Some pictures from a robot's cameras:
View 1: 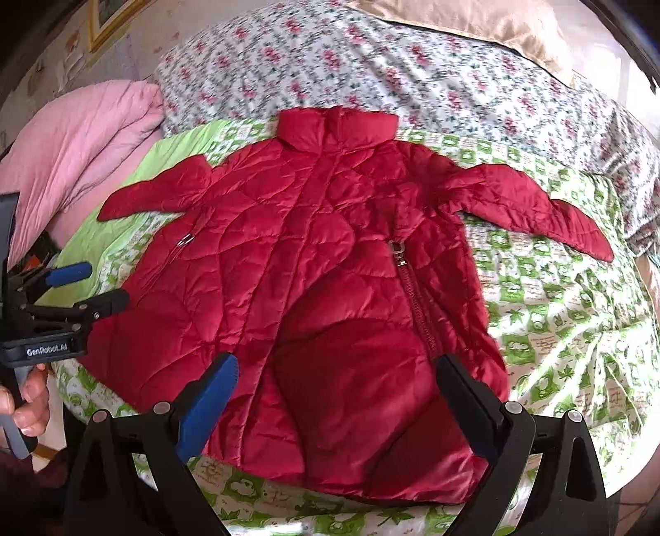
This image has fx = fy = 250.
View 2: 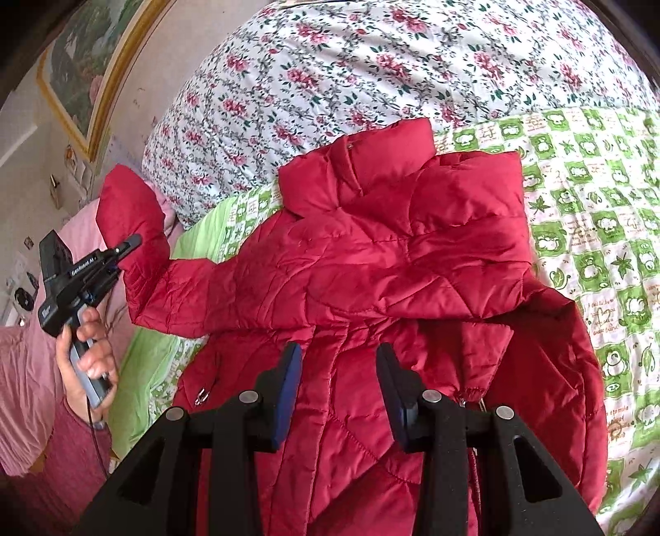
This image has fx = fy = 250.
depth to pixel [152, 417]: 351 mm
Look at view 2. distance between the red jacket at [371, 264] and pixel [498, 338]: 143 mm
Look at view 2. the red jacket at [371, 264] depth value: 253 mm
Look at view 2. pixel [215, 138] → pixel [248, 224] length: 211 mm
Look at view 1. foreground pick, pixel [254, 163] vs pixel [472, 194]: pixel [472, 194]
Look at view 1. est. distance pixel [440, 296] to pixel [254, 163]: 435 mm
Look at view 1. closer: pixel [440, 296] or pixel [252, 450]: pixel [252, 450]
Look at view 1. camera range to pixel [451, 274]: 257 mm
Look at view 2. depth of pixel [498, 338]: 145 mm
